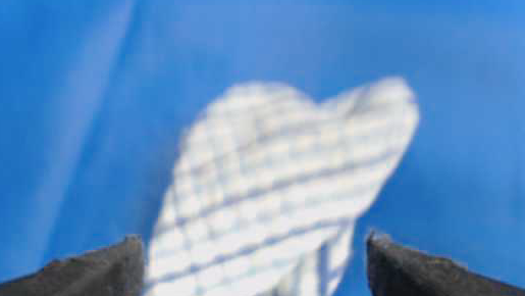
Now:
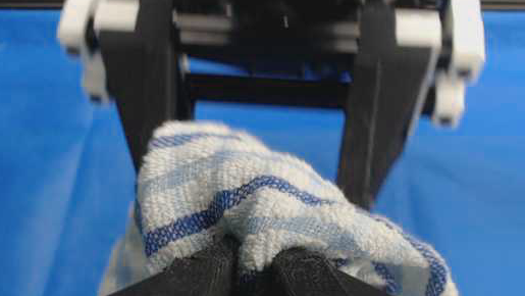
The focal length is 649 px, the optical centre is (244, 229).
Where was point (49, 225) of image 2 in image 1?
[96, 77]
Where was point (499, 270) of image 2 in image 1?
out of view
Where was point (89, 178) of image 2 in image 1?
[147, 26]
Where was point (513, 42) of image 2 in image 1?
out of view
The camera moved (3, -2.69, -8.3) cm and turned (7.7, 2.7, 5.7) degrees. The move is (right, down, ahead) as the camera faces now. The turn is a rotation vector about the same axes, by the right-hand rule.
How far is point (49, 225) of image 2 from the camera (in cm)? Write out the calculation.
In image 1: (96, 77)
Lens distortion: small
With the camera's turn undone = (96, 77) rotated by (-7.7, -2.7, -5.7) degrees = (57, 182)
Parallax in y = 182 − 225 = -43 px
Pixels from centre = 182 − 229 = -47 px
Depth = (focal length × move down − pixels from centre × move ahead) / parallax = (649 × (-2.69) − (-47) × (-8.3)) / (-43) = (-1745.81 − 390.1) / (-43) = -2135.91 / (-43) = 49.7 cm
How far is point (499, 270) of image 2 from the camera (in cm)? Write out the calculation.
In image 1: out of view, so can't triangulate
Depth ≈ 45.6 cm
